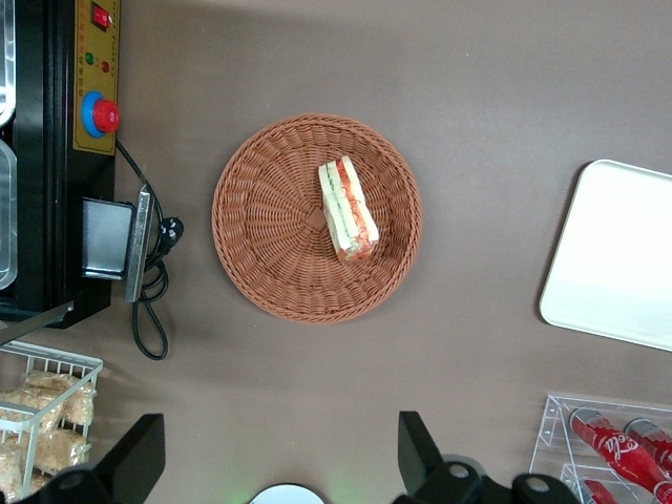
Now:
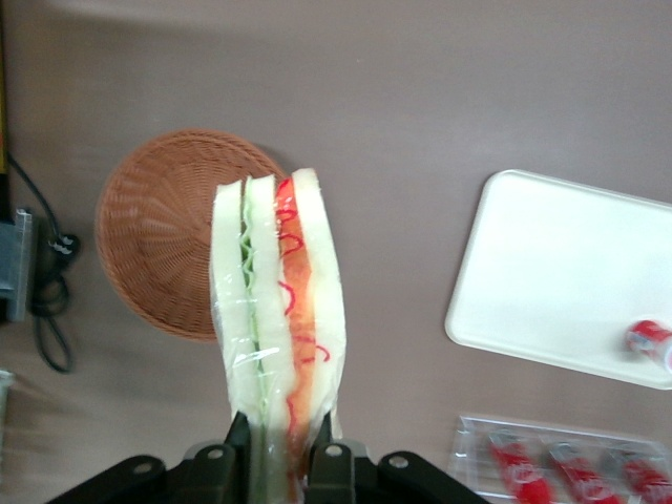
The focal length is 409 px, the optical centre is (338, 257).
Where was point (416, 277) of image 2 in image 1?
[511, 261]
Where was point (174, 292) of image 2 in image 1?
[279, 275]
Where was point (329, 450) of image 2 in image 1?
on the gripper
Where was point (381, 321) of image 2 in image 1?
[477, 303]
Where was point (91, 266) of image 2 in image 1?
[192, 250]
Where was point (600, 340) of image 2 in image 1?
out of view
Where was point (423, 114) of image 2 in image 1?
[524, 106]
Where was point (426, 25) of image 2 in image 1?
[531, 23]
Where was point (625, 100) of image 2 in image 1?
out of view
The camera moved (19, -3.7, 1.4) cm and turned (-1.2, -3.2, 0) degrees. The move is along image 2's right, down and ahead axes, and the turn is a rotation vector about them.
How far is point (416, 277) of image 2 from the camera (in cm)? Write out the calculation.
Same point in image 1: (511, 261)
Lens distortion: small
Corrected for the turn = (511, 261) rotated by (1.2, 3.2, 0) degrees = (539, 252)
Shift in x = 539 − 416 = 123 px
Pixels from centre = 539 − 338 = 201 px
Depth = (focal length × move right − pixels from centre × move ahead) ÷ shift = (409 × 19 − 201 × 1.4) ÷ 123 = (7771 − 281.4) ÷ 123 = 7489.6 ÷ 123 = 60.9 cm
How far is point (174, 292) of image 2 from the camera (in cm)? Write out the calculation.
Same point in image 1: (279, 275)
Lens distortion: small
Corrected for the turn = (279, 275) rotated by (1.2, 3.2, 0) degrees = (302, 266)
Shift in x = 302 − 174 = 128 px
Pixels from centre = 302 − 338 = -36 px
Depth = (focal length × move right − pixels from centre × move ahead) ÷ shift = (409 × 19 − (-36) × 1.4) ÷ 128 = (7771 − (-50.4)) ÷ 128 = 7821.4 ÷ 128 = 61.1 cm
